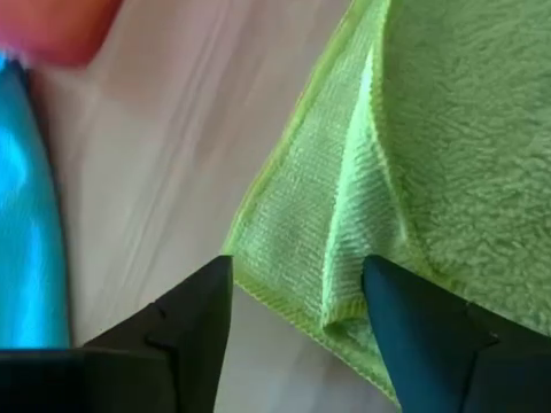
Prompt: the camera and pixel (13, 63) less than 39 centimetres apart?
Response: Yep

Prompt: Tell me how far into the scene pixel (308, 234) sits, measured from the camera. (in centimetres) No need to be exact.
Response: 12 centimetres

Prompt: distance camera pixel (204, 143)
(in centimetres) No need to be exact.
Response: 14 centimetres

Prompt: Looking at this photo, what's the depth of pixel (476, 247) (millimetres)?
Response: 101 millimetres

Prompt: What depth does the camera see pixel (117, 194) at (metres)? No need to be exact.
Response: 0.16 metres

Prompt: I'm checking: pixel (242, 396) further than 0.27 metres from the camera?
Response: Nope

